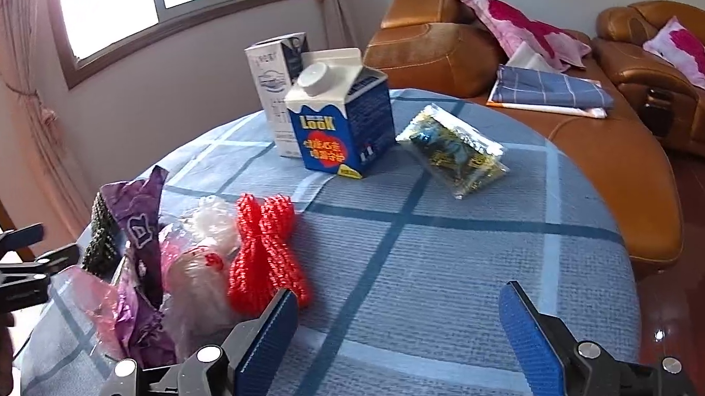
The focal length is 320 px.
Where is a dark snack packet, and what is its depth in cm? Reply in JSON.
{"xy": [454, 151], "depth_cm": 26.1}
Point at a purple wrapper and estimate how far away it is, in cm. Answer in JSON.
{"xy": [135, 229], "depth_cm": 15.7}
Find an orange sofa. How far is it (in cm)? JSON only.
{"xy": [633, 157], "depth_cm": 61.2}
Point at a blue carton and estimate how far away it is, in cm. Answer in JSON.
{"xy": [343, 120], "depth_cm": 25.4}
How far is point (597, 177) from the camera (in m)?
0.60
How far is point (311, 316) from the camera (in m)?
0.17
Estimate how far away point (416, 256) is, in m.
0.20
